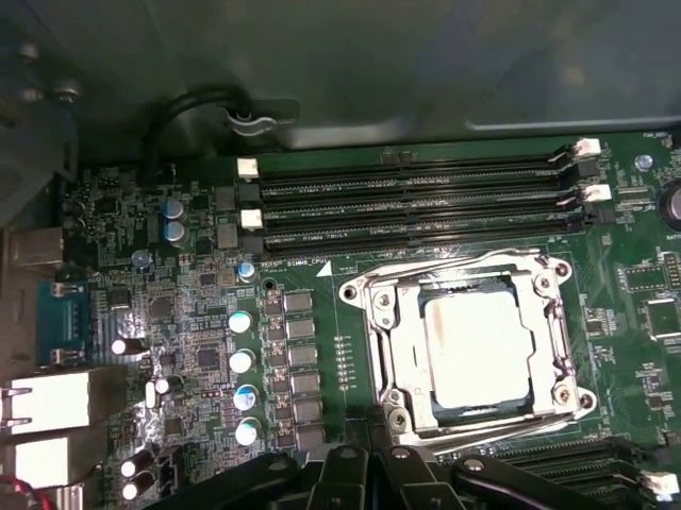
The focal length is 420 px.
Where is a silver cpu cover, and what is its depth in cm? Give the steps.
Pixel: (474, 369)
Endpoints: (372, 366), (566, 331)
Apparent size = √((566 - 372)² + (366 - 331)²) = 197 px
Physical size ≈ 8.2 cm
Depth = focal length · physical size / apparent size = 420 · 8.2 / 197 = 17.5 cm
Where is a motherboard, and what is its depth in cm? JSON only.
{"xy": [270, 292], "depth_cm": 17.0}
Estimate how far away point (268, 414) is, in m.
0.162
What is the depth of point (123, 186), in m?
0.172
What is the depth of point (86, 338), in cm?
15.9
